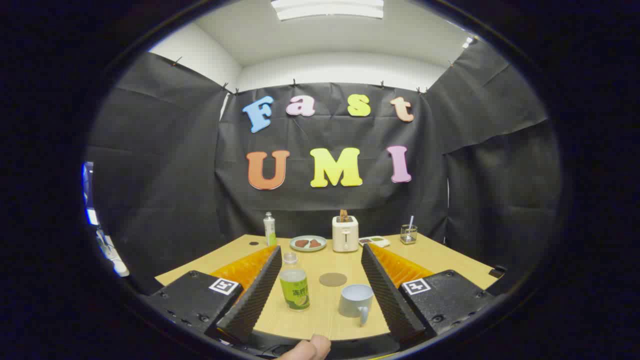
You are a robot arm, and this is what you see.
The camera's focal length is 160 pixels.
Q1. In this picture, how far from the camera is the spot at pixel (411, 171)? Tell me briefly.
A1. Around 1043 mm.

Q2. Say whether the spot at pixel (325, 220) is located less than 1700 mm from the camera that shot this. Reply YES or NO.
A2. YES

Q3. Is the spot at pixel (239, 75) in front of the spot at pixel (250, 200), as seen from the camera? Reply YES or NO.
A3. NO

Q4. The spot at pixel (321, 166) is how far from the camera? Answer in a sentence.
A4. The depth is 1050 mm.

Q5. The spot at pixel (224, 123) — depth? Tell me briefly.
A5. Around 1008 mm.

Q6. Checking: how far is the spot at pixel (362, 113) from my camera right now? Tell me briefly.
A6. About 1101 mm.

